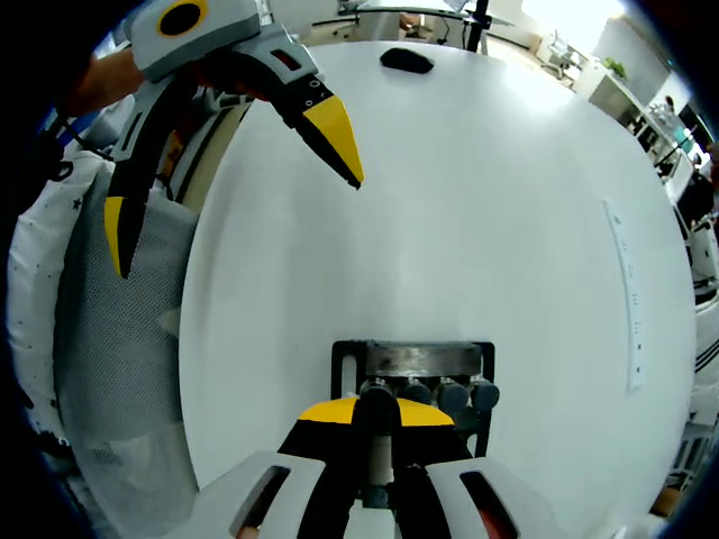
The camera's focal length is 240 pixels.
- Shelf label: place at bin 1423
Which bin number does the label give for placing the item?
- The label gives bin 1423.
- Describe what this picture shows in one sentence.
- Two grippers with black and yellow fingers are at a white table, one of them over a black holder with a row of dark, round-ended pieces, with a room visible in the background.
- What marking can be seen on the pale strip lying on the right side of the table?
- It has a row of small dark marks along it.
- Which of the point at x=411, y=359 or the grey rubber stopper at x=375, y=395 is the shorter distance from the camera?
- the grey rubber stopper
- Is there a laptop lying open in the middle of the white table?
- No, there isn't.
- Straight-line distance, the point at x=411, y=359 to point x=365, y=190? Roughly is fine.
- 0.16 meters
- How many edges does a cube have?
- Twelve edges
